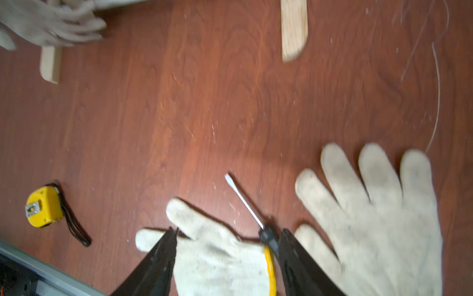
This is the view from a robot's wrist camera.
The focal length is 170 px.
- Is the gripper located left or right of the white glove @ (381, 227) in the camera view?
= left
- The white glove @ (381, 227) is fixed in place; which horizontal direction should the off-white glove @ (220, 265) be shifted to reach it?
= right
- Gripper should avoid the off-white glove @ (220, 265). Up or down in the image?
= up
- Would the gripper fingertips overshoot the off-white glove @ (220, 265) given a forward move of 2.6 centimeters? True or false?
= false
